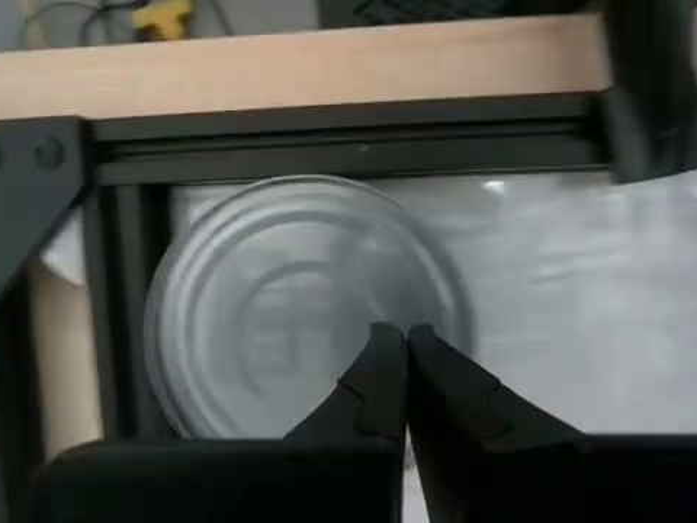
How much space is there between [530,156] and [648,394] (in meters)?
0.083

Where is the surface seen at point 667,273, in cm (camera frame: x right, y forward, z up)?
(9.5, 13.7, -0.4)

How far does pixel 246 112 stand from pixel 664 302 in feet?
0.442

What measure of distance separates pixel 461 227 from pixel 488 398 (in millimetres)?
80

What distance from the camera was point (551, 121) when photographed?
127 mm

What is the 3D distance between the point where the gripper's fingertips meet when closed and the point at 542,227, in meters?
0.063

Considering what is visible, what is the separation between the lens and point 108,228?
13.3 cm

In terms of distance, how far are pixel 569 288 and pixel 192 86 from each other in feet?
0.424

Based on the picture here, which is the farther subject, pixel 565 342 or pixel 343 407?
pixel 565 342

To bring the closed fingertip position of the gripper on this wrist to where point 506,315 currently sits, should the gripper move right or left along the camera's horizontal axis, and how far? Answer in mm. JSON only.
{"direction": "right", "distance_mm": 36}

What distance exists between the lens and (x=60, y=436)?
0.496ft

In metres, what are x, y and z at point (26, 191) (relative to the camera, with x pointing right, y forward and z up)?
(-0.085, 0.125, 0.019)

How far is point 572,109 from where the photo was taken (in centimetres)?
12.4

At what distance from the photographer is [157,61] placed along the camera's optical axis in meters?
0.143

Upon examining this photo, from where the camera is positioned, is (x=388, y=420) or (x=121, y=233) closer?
(x=388, y=420)

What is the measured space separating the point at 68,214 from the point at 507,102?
123mm

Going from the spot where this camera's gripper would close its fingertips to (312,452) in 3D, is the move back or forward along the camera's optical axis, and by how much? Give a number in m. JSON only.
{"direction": "back", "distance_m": 0.074}

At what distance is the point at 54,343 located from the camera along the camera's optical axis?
149 mm

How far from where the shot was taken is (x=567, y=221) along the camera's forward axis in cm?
13.9

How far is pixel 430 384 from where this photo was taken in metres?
0.077

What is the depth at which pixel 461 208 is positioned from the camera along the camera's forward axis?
0.141m

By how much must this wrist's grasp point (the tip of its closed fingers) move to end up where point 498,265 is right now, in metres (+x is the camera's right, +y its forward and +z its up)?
(0.033, 0.032, 0.019)

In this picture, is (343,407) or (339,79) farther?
(339,79)

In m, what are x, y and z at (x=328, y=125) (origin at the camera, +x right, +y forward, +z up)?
(-0.005, 0.129, 0.037)

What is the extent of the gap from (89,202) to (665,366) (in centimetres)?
17.5
